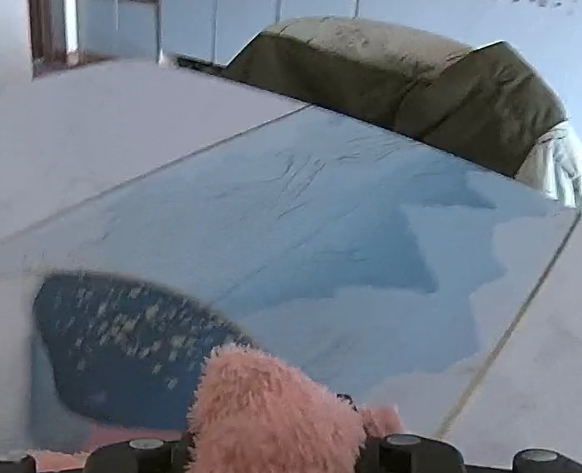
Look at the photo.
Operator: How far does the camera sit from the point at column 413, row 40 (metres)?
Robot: 0.792 m
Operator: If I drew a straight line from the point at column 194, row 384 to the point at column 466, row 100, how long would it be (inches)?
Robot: 21.9 in
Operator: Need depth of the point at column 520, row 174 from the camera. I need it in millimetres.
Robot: 709 mm
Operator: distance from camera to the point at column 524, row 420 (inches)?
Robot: 11.3 in
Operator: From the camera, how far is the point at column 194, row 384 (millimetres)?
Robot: 291 mm
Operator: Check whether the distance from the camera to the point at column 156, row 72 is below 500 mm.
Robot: no
